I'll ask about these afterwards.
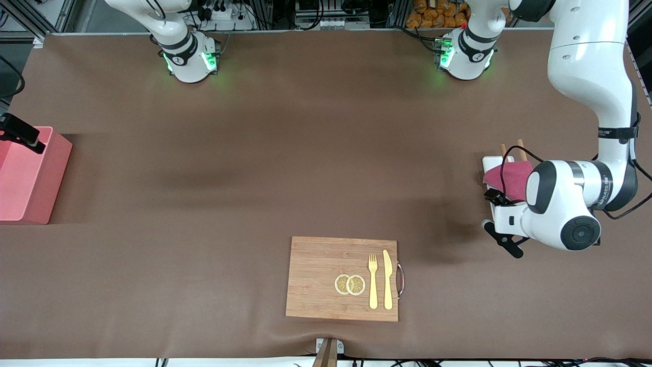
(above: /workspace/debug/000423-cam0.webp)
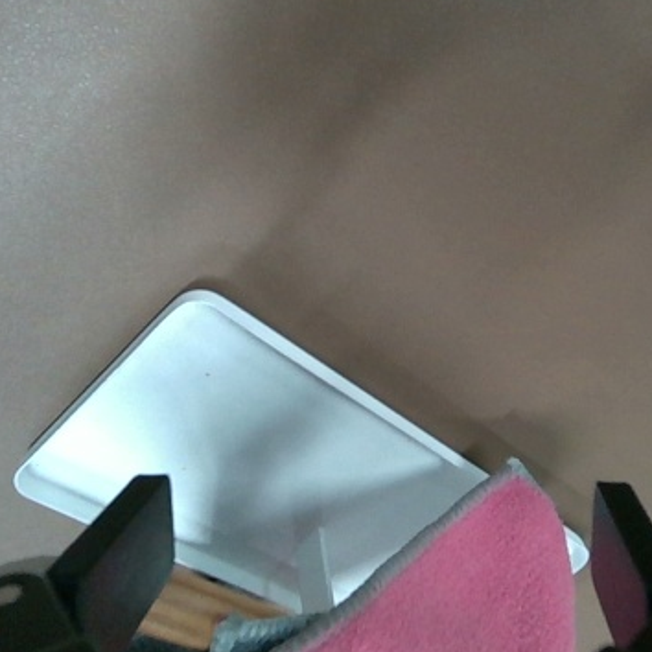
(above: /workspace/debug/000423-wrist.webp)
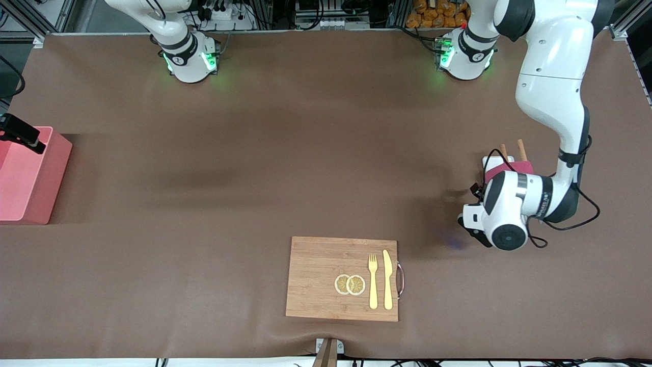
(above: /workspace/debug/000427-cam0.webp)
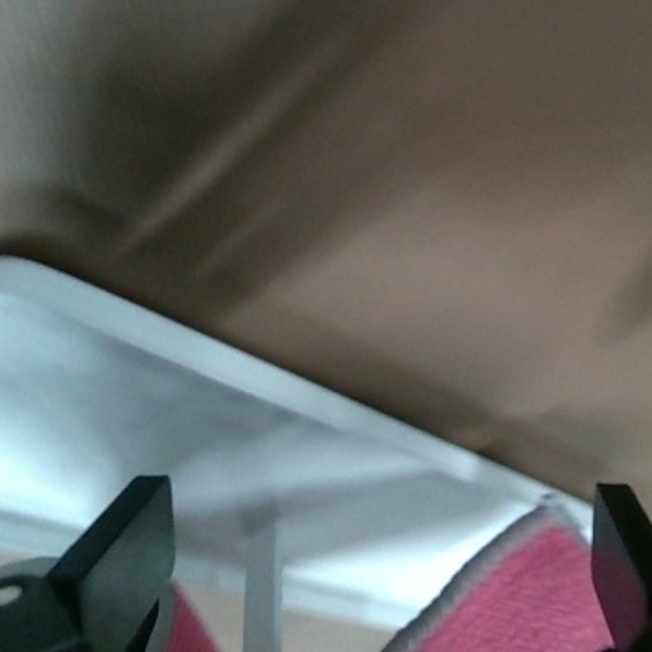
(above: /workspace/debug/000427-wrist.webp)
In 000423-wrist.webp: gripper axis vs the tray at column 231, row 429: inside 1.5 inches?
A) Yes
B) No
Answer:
B) No
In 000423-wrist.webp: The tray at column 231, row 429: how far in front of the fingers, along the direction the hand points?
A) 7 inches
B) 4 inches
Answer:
B) 4 inches
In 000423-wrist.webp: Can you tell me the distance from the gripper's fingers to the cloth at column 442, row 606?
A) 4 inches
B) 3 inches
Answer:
B) 3 inches
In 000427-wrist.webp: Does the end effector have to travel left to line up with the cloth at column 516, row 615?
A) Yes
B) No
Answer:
B) No
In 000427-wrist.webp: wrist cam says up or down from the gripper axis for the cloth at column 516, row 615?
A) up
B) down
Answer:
B) down
